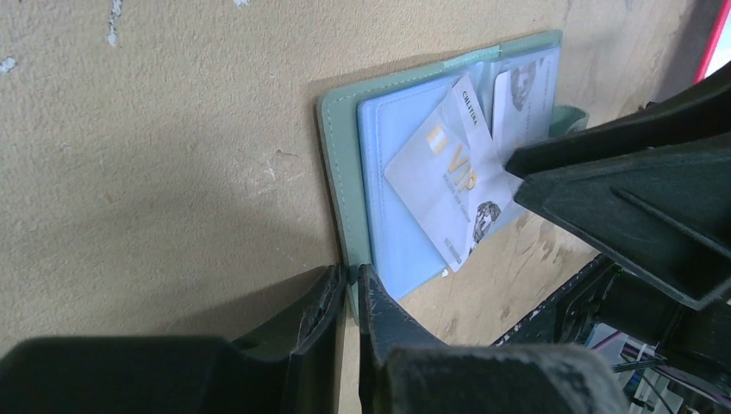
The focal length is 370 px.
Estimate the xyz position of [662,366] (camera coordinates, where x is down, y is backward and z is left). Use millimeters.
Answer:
(150, -354, -281)

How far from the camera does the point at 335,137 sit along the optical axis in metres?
0.127

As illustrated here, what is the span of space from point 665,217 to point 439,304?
118 millimetres

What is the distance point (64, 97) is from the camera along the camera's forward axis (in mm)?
81

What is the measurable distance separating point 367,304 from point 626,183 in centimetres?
11.3

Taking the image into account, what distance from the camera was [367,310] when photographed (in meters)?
0.094

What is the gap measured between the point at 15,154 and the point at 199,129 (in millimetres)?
38

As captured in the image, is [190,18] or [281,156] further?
[281,156]

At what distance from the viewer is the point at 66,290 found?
0.307 ft

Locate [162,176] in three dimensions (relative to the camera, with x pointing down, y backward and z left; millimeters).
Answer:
(-9, -99, 56)

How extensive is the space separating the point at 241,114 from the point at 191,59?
0.062 ft

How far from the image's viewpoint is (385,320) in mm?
87

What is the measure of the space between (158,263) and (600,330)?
477 mm

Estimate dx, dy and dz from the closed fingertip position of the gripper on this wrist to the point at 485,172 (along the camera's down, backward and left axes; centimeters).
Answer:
(-4.3, -3.1, -6.3)

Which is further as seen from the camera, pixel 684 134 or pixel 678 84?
pixel 678 84

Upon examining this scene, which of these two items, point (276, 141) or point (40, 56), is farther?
point (276, 141)

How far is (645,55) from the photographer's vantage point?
300 mm

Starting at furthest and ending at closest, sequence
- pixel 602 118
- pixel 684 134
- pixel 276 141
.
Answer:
1. pixel 602 118
2. pixel 684 134
3. pixel 276 141

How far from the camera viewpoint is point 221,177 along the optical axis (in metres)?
0.110

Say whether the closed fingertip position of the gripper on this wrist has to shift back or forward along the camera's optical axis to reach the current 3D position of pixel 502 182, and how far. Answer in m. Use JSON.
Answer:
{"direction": "forward", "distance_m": 0.044}

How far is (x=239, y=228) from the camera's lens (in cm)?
11.9

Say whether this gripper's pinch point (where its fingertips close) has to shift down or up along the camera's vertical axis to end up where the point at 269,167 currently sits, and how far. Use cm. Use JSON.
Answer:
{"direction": "up", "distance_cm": 3.9}

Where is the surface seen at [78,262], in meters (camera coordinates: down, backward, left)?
(0.013, -0.093, 0.075)

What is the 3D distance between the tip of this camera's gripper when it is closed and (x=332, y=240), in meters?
0.015

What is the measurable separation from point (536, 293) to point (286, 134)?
277mm

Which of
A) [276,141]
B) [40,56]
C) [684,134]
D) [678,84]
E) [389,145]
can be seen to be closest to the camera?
[40,56]

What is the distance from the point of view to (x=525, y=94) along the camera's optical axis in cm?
18.4
